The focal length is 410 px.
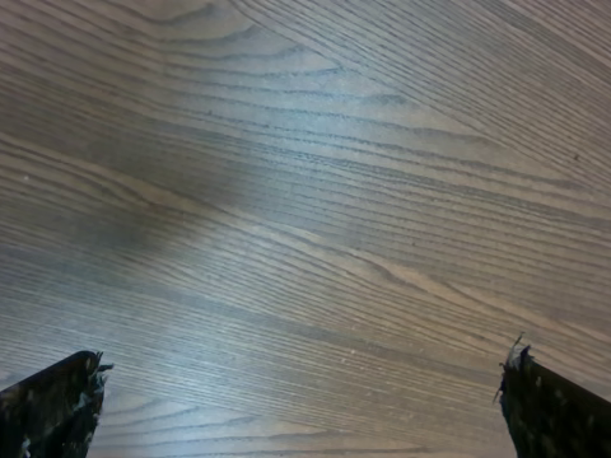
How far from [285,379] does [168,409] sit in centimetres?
9.5

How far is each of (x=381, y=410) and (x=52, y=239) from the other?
30.3cm

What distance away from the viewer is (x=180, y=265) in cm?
29.9

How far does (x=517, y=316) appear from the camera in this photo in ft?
1.257

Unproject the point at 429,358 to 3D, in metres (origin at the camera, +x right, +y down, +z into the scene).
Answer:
(0.112, 0.117, 0.373)

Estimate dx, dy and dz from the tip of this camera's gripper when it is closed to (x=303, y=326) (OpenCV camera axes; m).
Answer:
(-0.001, 0.045, 0.239)

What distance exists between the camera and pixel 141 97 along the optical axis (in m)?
0.265

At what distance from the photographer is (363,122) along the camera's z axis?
0.992 feet

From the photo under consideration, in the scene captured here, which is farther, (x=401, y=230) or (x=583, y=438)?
(x=401, y=230)

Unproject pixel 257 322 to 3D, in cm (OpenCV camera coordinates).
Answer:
(-3.7, 7.3, 32.4)

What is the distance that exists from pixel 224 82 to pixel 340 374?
252mm

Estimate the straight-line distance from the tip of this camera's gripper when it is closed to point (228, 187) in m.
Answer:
0.214

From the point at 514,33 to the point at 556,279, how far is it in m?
0.221

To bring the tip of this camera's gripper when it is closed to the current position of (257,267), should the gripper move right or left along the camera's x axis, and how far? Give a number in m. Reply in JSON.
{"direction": "left", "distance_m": 0.035}

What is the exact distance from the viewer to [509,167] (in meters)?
0.340

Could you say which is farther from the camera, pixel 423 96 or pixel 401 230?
pixel 401 230

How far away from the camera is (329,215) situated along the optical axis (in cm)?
31.5

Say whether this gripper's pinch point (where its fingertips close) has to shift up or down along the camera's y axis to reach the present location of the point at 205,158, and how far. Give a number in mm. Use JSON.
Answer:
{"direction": "up", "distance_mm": 82}

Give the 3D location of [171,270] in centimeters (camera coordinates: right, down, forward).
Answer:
(-9.7, 3.0, 29.8)

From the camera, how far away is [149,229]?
0.287 metres

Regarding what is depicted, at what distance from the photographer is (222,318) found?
1.039 ft

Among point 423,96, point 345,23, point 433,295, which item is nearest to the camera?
point 345,23

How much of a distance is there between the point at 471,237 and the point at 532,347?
14.4cm

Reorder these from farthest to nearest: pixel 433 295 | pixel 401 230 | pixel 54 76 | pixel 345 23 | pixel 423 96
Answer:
pixel 433 295 → pixel 401 230 → pixel 423 96 → pixel 345 23 → pixel 54 76

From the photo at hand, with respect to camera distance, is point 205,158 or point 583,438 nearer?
point 583,438

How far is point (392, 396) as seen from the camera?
0.375 metres
